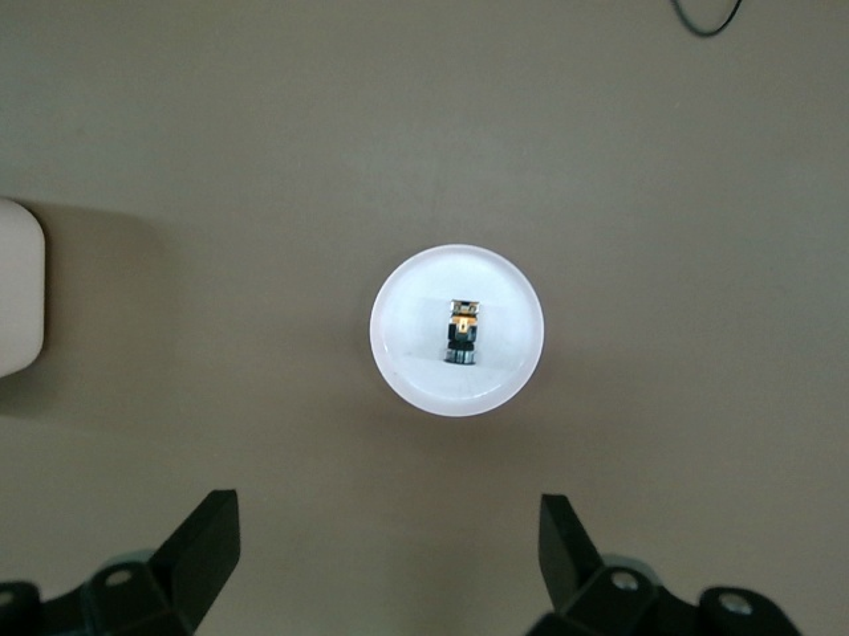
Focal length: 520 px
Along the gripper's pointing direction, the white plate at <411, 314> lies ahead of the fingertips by 400 mm.
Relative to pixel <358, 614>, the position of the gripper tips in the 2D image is higher.
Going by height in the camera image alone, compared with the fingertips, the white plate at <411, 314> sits higher.
